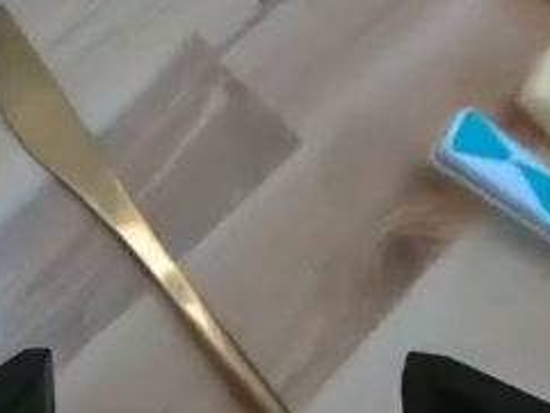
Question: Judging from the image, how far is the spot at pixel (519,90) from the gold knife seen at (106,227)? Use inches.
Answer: 4.8 inches

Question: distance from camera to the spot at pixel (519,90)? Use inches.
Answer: 8.5 inches

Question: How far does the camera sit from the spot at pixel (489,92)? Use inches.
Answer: 8.4 inches

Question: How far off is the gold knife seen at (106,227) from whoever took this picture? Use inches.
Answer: 6.6 inches

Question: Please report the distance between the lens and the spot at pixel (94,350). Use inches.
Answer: 6.1 inches

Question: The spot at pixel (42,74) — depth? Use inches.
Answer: 7.0 inches

